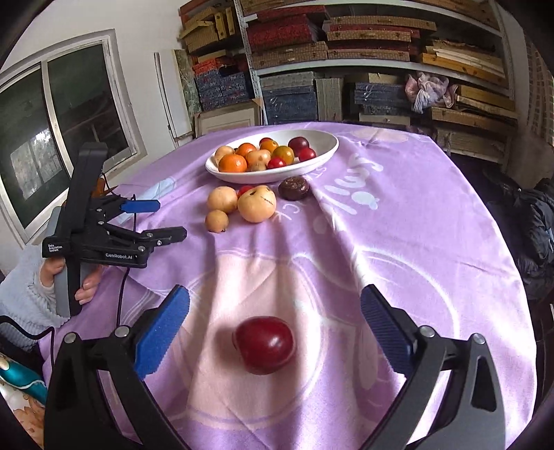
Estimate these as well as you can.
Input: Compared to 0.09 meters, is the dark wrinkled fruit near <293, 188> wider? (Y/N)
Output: N.
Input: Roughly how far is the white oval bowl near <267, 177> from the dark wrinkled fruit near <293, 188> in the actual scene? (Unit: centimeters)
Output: About 5.0 centimeters.
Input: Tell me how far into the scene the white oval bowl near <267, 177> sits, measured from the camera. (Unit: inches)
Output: 12.0 inches, roughly.
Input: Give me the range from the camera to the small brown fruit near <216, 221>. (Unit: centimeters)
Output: Its depth is about 25.2 centimeters.
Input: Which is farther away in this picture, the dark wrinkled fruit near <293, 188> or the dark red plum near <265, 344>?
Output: The dark wrinkled fruit is further.
